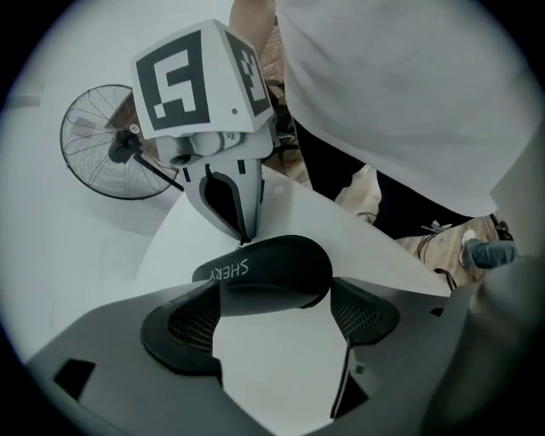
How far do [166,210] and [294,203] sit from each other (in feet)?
3.50

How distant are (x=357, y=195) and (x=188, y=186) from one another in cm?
110.0

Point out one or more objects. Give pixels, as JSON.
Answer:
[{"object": "fan", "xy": [106, 140]}]

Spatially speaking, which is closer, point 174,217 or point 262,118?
point 262,118

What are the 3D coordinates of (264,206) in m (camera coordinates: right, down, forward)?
(-0.017, -0.016, 0.193)

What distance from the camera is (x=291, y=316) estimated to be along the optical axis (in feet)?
0.40

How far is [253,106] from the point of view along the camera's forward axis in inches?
2.23

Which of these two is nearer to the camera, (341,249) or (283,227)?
(341,249)

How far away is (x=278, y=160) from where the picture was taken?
1.23 m

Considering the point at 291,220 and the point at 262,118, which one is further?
the point at 291,220

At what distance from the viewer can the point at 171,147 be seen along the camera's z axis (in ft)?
0.22

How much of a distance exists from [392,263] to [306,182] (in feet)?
3.42

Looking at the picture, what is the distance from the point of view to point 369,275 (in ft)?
0.35

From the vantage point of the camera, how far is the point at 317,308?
0.12 meters

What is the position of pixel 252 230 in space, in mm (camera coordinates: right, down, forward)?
(-27, 15, 144)

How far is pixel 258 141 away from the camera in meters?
0.09

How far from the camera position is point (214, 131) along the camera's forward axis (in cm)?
7.4

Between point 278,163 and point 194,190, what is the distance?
47.99 inches
